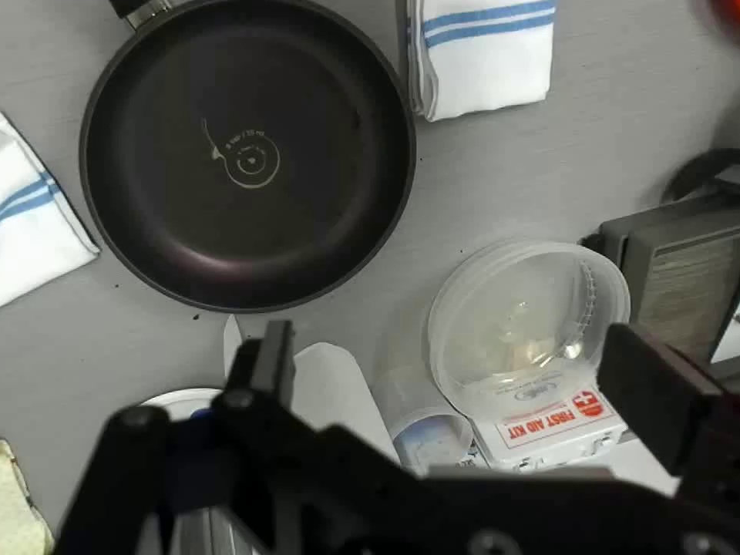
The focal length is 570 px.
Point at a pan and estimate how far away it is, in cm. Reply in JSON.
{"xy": [250, 141], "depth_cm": 55.4}
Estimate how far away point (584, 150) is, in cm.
64.8
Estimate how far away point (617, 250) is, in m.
0.67
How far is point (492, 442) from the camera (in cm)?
65.4
